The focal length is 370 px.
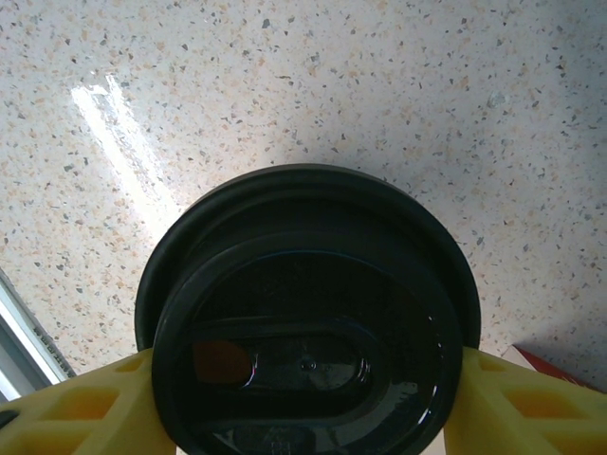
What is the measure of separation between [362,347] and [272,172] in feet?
0.146

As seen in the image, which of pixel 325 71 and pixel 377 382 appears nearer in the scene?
pixel 377 382

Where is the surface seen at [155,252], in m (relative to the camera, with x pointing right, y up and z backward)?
(-0.036, -0.005, -0.089)

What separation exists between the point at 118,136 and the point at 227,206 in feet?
0.437

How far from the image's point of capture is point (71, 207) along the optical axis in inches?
7.77

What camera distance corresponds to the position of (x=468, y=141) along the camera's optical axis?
186 millimetres

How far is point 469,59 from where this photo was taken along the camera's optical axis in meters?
0.175

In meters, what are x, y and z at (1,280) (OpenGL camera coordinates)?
(-0.174, -0.028, -0.210)

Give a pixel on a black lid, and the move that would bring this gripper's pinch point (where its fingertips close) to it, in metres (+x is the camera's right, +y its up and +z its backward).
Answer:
(303,313), offset (-0.002, 0.016, 0.010)

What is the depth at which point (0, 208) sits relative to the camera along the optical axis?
19.8 centimetres

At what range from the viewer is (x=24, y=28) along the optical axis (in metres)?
0.173

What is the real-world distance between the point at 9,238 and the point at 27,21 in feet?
0.367

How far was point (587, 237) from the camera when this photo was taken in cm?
20.1

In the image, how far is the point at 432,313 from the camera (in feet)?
0.258

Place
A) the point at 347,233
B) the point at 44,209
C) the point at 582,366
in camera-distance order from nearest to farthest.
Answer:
the point at 347,233 → the point at 44,209 → the point at 582,366

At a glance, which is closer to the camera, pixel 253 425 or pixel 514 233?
pixel 253 425

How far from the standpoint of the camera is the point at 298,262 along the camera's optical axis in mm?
79

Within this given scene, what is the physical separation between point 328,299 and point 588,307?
0.685ft
